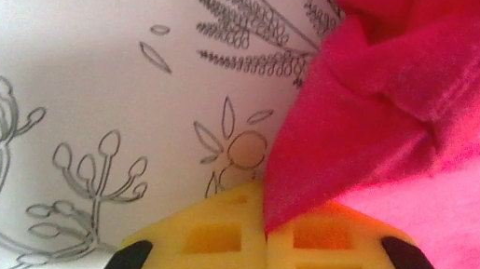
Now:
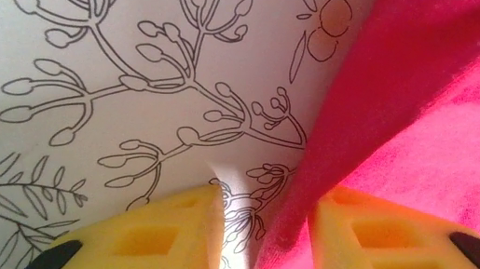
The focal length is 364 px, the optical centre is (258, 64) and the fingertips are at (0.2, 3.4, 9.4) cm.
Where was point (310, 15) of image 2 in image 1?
[217, 156]
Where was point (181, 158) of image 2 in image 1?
out of view
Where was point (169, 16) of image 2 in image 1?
[58, 195]
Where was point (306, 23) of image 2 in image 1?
[213, 165]
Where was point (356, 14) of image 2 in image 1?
[271, 140]
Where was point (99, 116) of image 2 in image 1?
out of view
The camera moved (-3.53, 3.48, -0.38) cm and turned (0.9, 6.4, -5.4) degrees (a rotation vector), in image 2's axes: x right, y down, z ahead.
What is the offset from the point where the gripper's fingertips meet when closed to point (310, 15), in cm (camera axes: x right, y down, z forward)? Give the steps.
Match in image 1: (217, 156)
Lens distortion: small
With the camera's turn undone = (217, 156) rotated by (-0.9, -6.4, 5.4) degrees = (166, 158)
Disparity in x = 166 - 310 = -144 px
Pixels from centre = 166 - 258 = -92 px
Depth = (focal length · move right - pixels from centre · move ahead) / disparity = (364 · (-3.53) - (-92) · (-0.38)) / (-144) = (-1284.92 - 34.96) / (-144) = -1319.88 / (-144) = 9.2 cm
Right of the camera = (x - centre x) · depth / focal length = (310 - 258) · 9.2 / 364 = 1.3 cm
Down from the camera = (y - centre y) · depth / focal length = (15 - 64) · 9.2 / 364 = -1.2 cm
From the fingertips = (right, down, depth) - fingertips = (1.3, -1.2, 9.2) - (0.2, 3.4, 9.4) = (1.1, -4.6, -0.2) cm
Between the fingers? no
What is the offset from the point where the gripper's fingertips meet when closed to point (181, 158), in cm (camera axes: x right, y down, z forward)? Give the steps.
Match in image 1: out of view, so can't triangulate
Depth by eye ≈ 8.5 cm
Right of the camera = (x - centre x) · depth / focal length = (181 - 258) · 8.5 / 364 = -1.8 cm
Down from the camera = (y - centre y) · depth / focal length = (158 - 64) · 8.5 / 364 = 2.2 cm
From the fingertips = (right, down, depth) - fingertips = (-1.8, 2.2, 8.5) - (0.2, 3.4, 9.4) = (-2.0, -1.2, -0.9) cm
Between the fingers? maybe
